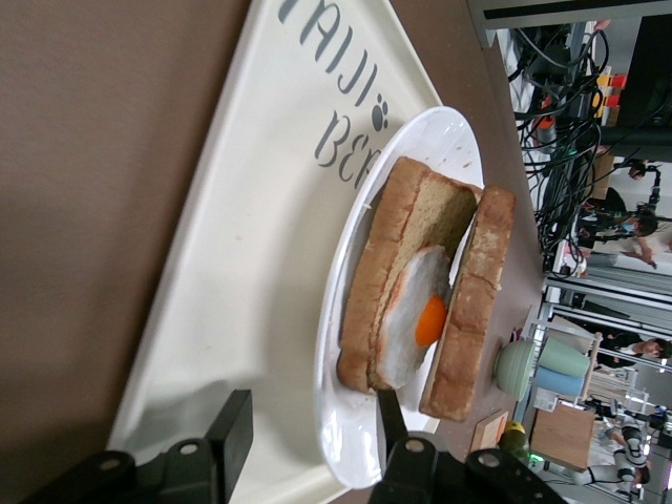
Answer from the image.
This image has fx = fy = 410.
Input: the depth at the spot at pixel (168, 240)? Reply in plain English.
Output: Maybe 0.134 m.
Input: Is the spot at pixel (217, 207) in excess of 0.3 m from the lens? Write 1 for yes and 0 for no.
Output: 0
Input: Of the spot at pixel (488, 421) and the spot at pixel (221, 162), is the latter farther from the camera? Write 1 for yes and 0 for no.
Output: 0
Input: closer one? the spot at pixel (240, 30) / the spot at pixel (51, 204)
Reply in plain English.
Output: Pretty sure it's the spot at pixel (51, 204).
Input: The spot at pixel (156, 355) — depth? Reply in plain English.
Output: It's roughly 0.129 m from the lens.
